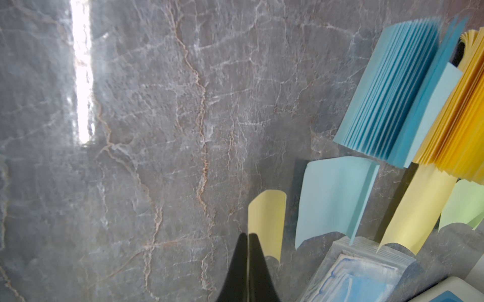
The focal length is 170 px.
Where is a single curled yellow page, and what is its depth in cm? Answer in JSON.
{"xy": [267, 219], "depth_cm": 14.1}
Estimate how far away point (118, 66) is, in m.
0.085
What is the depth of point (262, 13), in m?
0.097
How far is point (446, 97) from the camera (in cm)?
9.5
